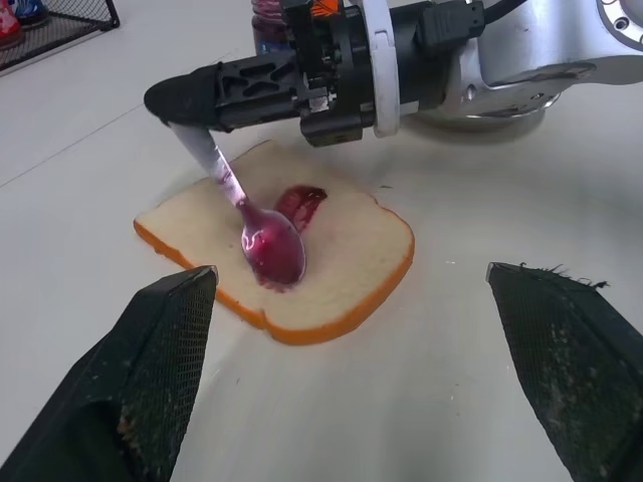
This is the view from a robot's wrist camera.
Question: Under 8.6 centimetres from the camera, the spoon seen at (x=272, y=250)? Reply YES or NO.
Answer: NO.

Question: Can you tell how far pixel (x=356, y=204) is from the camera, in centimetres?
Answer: Around 22.6 centimetres.

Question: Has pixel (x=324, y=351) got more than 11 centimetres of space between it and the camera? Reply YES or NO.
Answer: YES.

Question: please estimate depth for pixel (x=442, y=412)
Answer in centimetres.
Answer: Around 15.8 centimetres.

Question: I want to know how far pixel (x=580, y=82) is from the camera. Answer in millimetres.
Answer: Around 177 millimetres.

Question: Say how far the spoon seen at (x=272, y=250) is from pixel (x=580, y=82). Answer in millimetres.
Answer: Around 159 millimetres.

